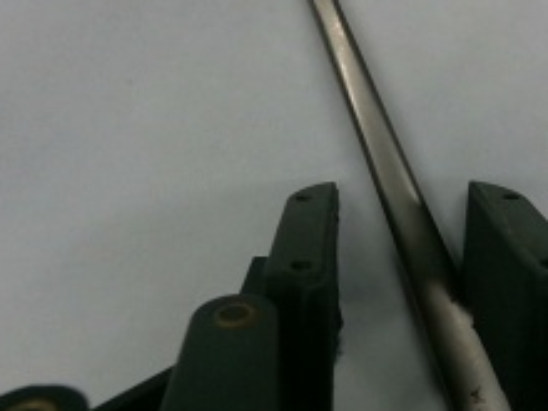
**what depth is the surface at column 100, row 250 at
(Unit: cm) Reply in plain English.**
The camera is 12 cm from the surface at column 100, row 250.

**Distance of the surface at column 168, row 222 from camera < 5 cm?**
no

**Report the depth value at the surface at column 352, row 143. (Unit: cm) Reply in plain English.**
Somewhere near 11 cm.

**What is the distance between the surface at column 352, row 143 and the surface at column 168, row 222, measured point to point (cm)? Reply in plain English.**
Estimated: 4 cm.

